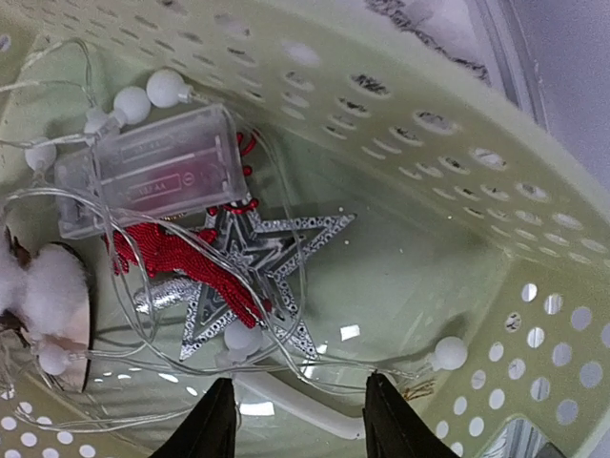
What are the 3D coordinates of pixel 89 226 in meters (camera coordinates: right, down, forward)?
(-0.085, 0.000, 0.116)

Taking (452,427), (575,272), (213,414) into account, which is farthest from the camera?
(452,427)

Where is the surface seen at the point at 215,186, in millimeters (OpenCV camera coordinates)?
(-30, -15, 118)

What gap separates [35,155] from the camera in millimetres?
122

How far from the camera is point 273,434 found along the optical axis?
0.470 feet

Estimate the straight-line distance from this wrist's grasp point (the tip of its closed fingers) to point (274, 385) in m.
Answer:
0.049

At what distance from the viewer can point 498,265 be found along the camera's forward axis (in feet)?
0.440

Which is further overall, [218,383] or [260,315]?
[260,315]

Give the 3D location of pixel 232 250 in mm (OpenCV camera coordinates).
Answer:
(-25, 9, 127)

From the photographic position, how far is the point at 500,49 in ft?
0.470

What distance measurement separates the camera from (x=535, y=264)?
0.116 metres

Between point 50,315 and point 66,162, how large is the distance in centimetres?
7.1

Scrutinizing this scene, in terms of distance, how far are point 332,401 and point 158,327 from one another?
0.087 meters

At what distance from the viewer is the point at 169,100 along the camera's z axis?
0.120 m

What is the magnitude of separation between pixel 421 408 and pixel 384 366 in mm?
35

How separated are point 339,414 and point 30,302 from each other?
0.513 feet

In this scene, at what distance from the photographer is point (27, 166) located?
0.123 metres

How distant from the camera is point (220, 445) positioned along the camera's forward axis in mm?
75

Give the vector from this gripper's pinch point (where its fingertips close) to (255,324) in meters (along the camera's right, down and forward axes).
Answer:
(-0.018, -0.012, 0.036)

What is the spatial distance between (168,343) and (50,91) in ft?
0.442

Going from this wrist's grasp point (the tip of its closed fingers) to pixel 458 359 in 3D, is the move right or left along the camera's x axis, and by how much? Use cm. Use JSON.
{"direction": "right", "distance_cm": 7.2}

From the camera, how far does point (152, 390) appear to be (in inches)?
5.48

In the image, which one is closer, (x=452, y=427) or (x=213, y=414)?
(x=213, y=414)

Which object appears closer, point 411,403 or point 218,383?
point 218,383

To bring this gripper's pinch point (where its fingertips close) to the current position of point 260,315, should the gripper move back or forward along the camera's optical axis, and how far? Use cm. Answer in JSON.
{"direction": "forward", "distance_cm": 3.5}

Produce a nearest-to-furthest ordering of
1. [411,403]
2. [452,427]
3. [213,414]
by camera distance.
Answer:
[213,414] < [452,427] < [411,403]

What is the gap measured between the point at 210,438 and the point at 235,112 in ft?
0.368
